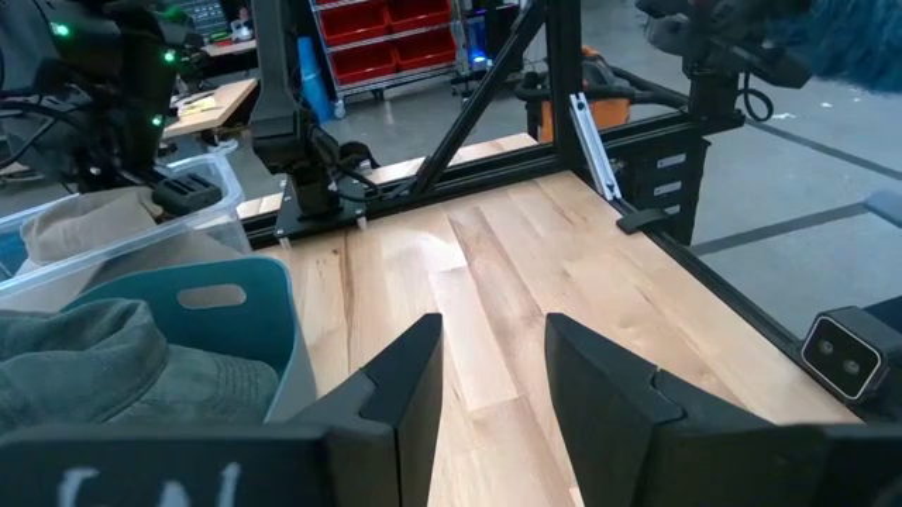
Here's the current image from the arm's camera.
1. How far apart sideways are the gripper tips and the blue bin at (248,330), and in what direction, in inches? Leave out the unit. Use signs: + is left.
+7.3
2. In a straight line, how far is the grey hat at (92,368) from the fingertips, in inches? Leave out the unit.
9.3
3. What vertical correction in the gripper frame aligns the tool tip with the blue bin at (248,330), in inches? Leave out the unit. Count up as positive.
-5.3
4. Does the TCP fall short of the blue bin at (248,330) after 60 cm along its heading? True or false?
False
